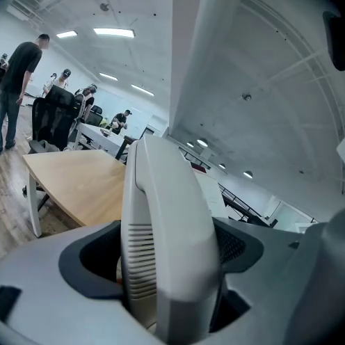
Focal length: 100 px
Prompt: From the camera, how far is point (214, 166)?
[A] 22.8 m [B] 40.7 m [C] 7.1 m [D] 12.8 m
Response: C

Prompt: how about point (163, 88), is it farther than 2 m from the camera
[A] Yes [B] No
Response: A

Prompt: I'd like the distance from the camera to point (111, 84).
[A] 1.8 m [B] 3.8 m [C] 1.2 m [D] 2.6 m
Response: B

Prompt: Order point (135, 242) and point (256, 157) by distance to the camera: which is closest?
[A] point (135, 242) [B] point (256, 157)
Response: A

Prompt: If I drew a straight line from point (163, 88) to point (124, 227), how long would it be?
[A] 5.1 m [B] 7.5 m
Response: A

